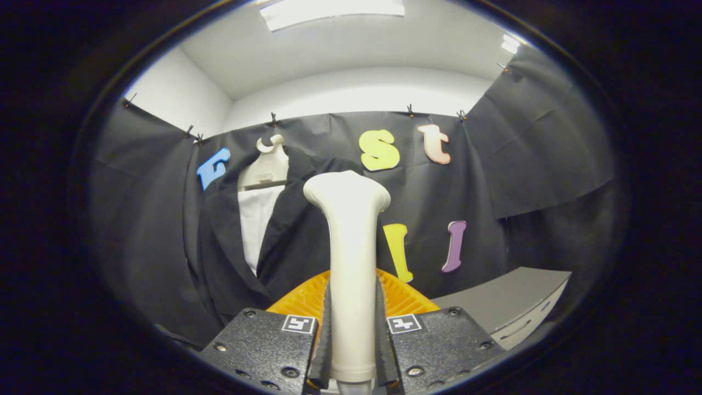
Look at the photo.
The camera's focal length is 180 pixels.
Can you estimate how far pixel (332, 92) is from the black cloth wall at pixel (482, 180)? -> 1376 mm
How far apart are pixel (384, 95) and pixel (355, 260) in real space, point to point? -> 1409 mm
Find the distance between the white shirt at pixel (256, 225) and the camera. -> 296 mm
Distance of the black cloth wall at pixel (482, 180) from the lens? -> 815 mm
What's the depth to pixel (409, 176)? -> 815 mm
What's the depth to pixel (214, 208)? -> 271 mm
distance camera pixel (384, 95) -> 1119 mm
